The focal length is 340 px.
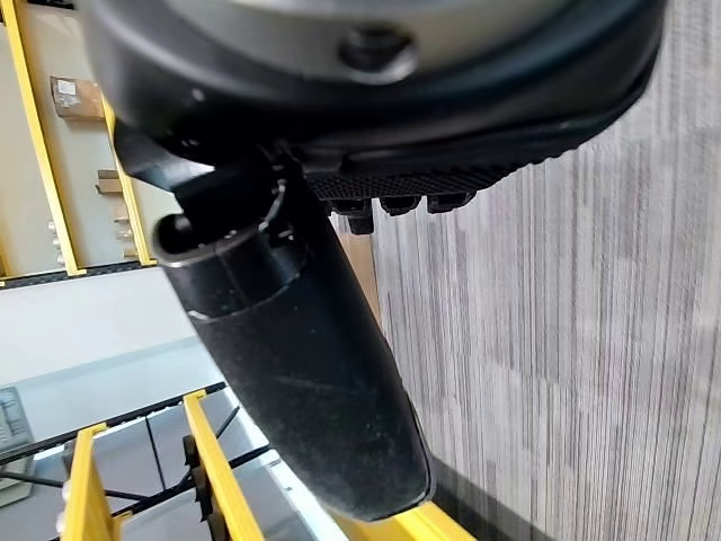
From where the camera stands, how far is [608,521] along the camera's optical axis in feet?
2.254

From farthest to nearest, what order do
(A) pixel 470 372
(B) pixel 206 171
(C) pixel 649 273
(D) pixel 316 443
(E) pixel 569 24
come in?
(A) pixel 470 372 > (C) pixel 649 273 > (D) pixel 316 443 > (B) pixel 206 171 > (E) pixel 569 24

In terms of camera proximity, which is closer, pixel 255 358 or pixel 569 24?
pixel 569 24

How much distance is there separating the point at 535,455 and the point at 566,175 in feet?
2.075

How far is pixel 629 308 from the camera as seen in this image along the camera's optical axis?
0.579m

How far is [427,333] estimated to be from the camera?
1.032 metres

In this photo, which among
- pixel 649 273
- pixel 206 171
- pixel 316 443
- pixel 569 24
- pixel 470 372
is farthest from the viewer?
pixel 470 372

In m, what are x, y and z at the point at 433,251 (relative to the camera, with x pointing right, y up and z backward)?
(0.206, 0.090, -0.939)

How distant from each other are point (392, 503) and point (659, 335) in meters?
0.658

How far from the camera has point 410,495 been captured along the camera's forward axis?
0.102 meters

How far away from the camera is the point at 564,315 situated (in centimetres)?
67.3

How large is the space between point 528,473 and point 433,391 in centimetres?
32.5

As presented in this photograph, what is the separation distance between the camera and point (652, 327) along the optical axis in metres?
0.556

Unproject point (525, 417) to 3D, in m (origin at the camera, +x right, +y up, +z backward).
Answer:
(0.394, -0.315, -0.804)

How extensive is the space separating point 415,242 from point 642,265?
21.30 inches

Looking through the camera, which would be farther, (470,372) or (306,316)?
(470,372)

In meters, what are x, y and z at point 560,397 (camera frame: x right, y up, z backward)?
(0.428, -0.240, -0.721)

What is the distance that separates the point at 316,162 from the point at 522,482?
3.366 ft

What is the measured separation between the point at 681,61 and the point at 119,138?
0.684 meters

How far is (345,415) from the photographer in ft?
0.288

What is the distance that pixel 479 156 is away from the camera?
0.065 m

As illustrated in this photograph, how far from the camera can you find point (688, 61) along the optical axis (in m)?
0.446

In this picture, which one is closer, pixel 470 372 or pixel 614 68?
pixel 614 68
